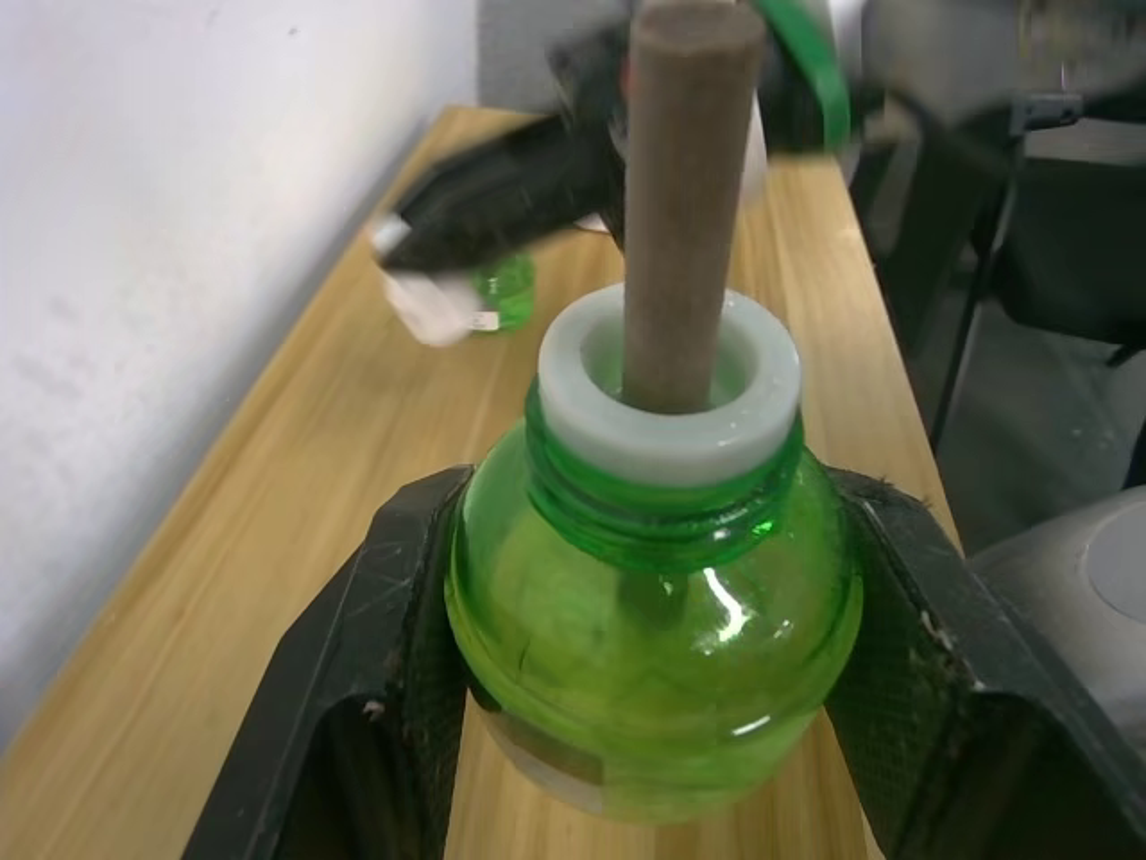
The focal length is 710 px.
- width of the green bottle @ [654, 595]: 4.1 centimeters.
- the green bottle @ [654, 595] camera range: 6.2 centimeters.
